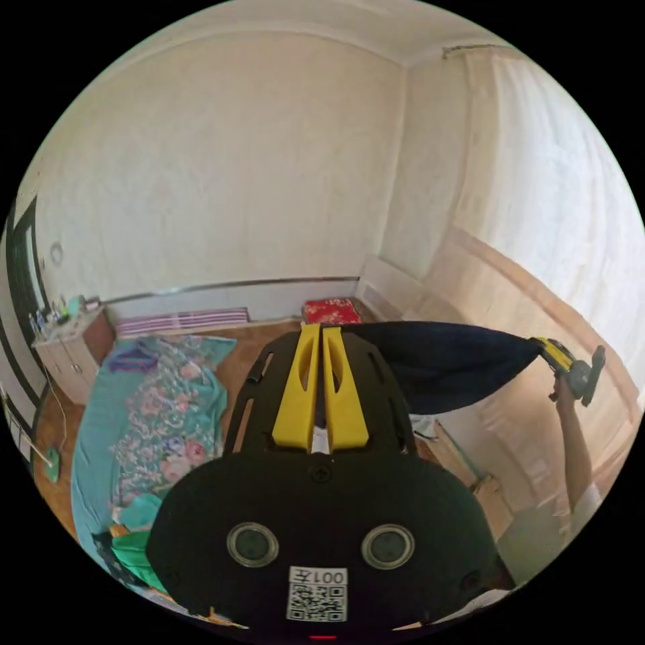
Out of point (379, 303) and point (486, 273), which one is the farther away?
point (379, 303)
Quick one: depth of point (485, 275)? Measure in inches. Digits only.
27.9
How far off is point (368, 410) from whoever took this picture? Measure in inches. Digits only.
2.8
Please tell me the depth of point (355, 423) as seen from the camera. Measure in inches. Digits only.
2.6
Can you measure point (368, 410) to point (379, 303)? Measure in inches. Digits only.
51.2
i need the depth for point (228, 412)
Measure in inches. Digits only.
31.4
